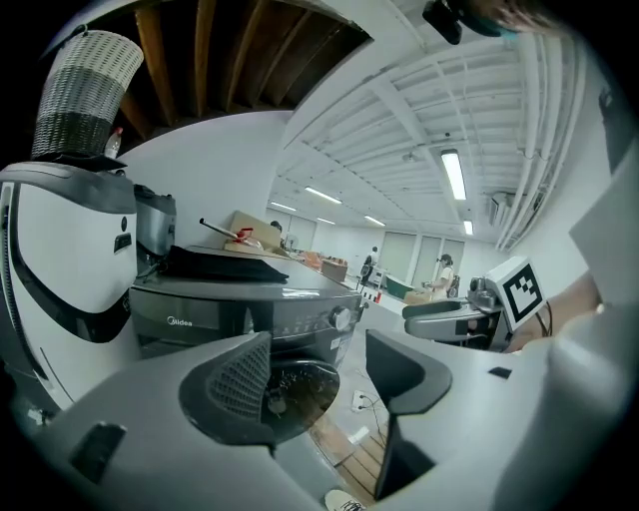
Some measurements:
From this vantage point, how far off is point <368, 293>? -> 255 cm
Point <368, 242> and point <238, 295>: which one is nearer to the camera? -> Point <238, 295>
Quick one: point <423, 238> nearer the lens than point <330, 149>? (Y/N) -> N
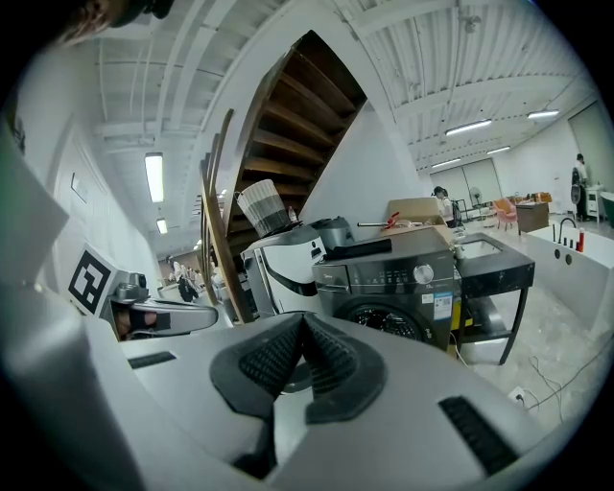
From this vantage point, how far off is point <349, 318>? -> 66 cm
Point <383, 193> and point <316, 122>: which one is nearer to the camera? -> Point <316, 122>
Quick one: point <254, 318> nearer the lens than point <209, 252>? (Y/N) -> Y
